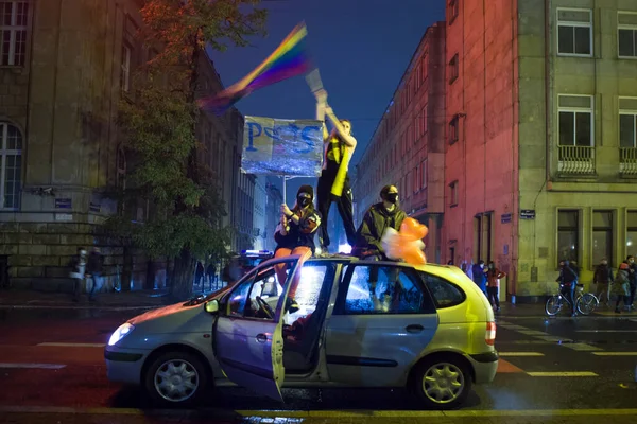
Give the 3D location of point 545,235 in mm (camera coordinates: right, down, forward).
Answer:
(8776, 925, 20562)

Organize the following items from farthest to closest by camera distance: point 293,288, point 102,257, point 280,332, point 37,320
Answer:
point 102,257 > point 37,320 > point 293,288 > point 280,332

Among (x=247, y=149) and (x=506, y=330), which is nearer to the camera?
(x=247, y=149)

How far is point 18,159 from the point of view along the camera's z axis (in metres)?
19.9

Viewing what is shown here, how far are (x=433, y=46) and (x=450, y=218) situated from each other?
11028 mm

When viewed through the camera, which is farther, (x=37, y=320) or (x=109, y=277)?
(x=109, y=277)

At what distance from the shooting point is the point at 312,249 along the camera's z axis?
765cm

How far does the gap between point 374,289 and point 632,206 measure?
19273 millimetres

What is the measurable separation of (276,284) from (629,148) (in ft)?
65.4

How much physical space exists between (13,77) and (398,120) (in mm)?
33252

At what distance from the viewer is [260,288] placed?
19.9 ft

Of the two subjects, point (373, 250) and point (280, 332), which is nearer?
point (280, 332)

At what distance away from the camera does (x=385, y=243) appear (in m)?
6.35

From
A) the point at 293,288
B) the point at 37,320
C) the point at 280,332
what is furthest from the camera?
the point at 37,320

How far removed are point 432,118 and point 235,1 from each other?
17.8 meters

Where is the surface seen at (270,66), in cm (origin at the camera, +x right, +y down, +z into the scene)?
(-68, -205, 745)

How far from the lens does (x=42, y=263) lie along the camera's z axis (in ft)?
62.1

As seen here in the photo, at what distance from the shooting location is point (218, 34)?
18234 millimetres

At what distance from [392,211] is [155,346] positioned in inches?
136

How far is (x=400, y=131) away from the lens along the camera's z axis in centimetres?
4575

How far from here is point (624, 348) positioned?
1032 cm

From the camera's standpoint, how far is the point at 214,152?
135 feet

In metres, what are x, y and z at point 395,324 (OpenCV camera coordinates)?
(0.83, 1.22, 5.74)
